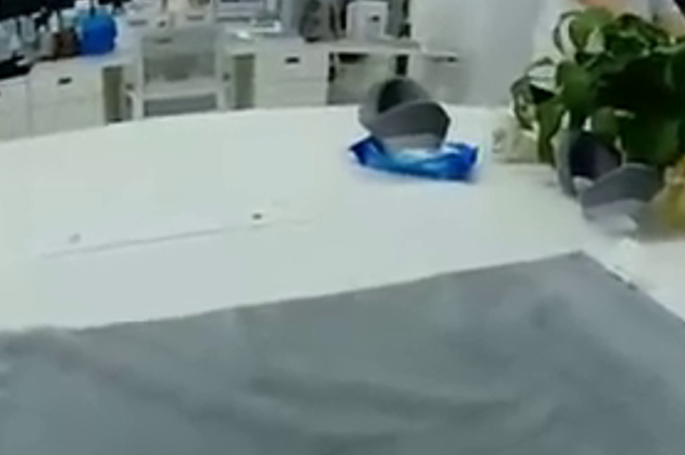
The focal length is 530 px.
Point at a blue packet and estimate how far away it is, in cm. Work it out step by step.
Location: (456, 159)
Edge pixels: (354, 154), (475, 162)
Size in pixels = √((475 - 354)² + (162 - 154)²) = 121 px
True size ≈ 17.1 cm
Distance from the camera = focal length · true size / size in pixels = 530 · 17.1 / 121 = 74.9 cm
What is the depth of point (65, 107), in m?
2.092
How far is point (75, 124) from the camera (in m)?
2.152
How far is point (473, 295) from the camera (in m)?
0.430
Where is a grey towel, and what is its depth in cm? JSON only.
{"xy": [389, 448], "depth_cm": 27.6}
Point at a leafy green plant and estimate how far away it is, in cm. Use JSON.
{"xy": [626, 82], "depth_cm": 61.6}
